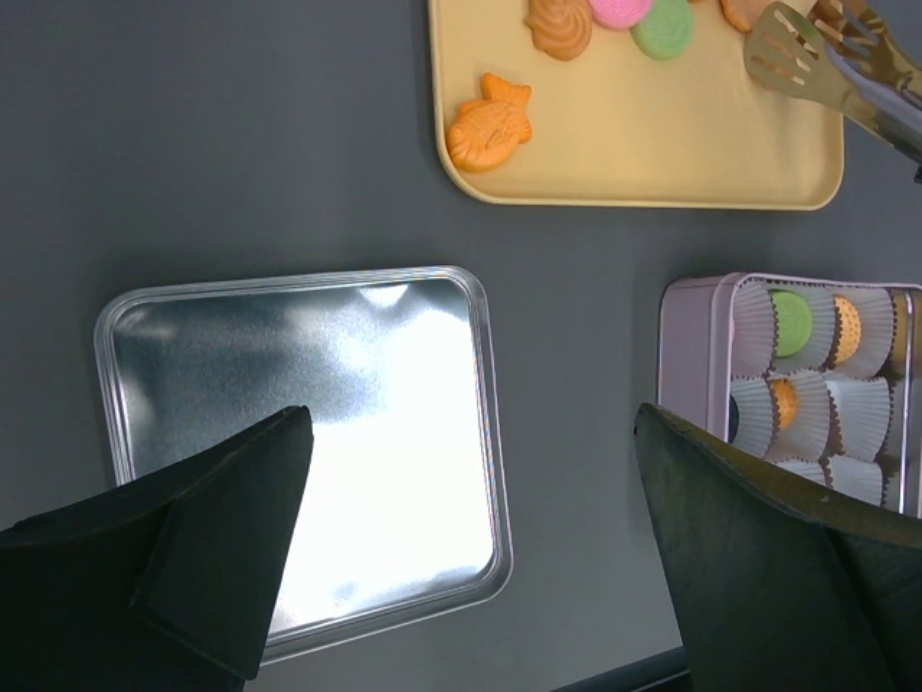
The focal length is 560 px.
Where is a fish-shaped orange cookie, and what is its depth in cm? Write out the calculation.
Position in the image: (491, 126)
Edges: (458, 109), (523, 142)
Size in pixels = √((523 - 458)² + (142 - 109)²) = 73 px
Real size ≈ 3.8 cm
Depth = focal length × real size / size in pixels = 560 × 3.8 / 73 = 29.2 cm
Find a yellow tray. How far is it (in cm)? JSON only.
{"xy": [636, 130], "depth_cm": 34.8}
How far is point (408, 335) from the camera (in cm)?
29.9
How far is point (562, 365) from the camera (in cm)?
33.8
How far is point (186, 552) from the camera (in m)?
0.086
